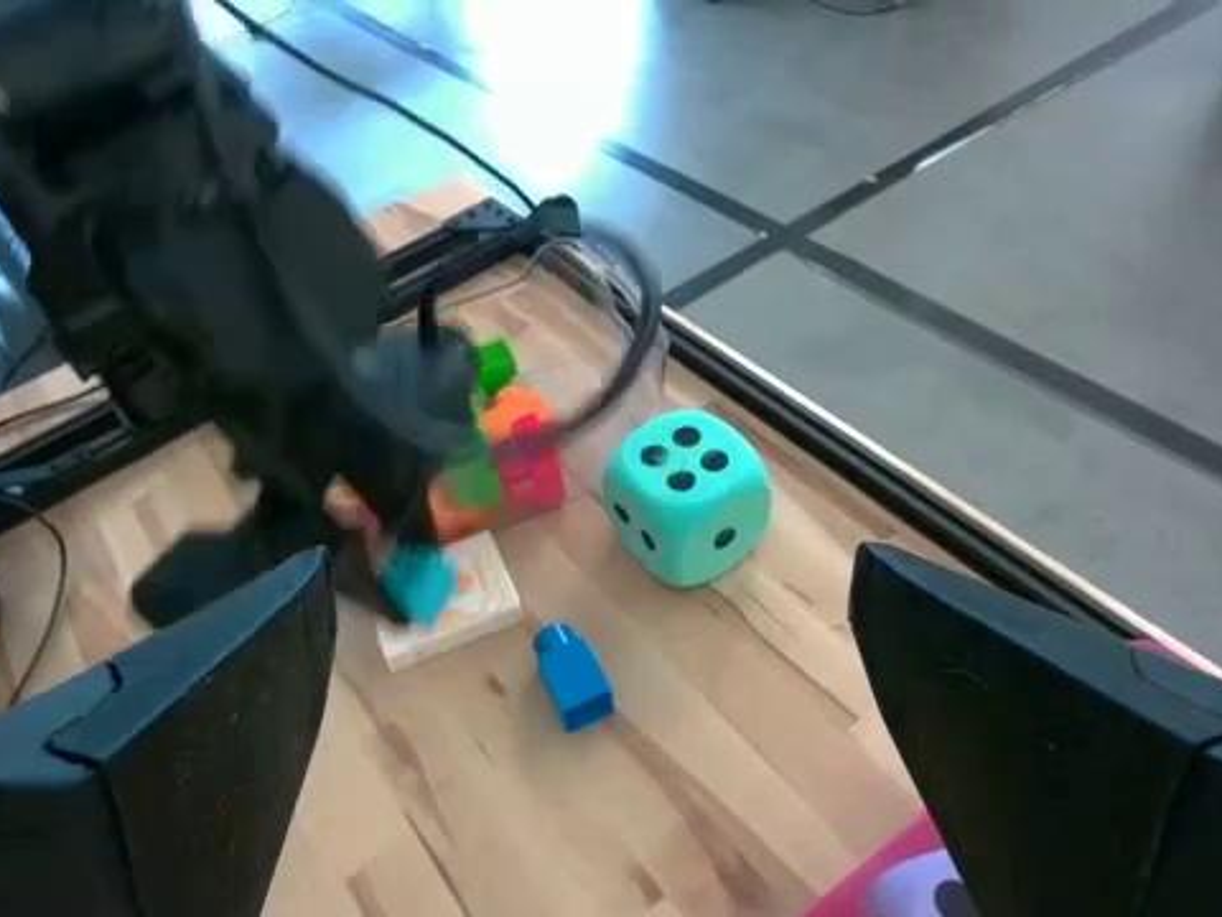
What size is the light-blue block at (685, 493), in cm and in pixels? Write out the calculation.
Real size ≈ 10.7 cm
Edges: (628, 436), (746, 555)
Size in pixels = √((746 − 628)² + (555 − 436)²) = 168 px
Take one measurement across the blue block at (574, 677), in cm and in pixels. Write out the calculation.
Real size ≈ 6.1 cm
Edges: (550, 624), (594, 722)
Size in pixels = √((594 − 550)² + (722 − 624)²) = 107 px
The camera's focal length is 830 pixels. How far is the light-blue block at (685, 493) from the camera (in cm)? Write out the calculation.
Depth = focal length × real size / size in pixels = 830 × 10.7 / 168 = 52.9 cm
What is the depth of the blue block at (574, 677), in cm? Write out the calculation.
Depth = focal length × real size / size in pixels = 830 × 6.1 / 107 = 47.3 cm
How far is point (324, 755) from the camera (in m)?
0.50
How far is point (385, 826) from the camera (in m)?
0.46
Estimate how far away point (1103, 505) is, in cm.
153.4
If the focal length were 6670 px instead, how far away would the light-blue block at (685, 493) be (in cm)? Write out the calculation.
Depth = focal length × real size / size in pixels = 6670 × 10.7 / 168 = 424.8 cm
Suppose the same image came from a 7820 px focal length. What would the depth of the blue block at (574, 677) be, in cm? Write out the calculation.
Depth = focal length × real size / size in pixels = 7820 × 6.1 / 107 = 445.8 cm
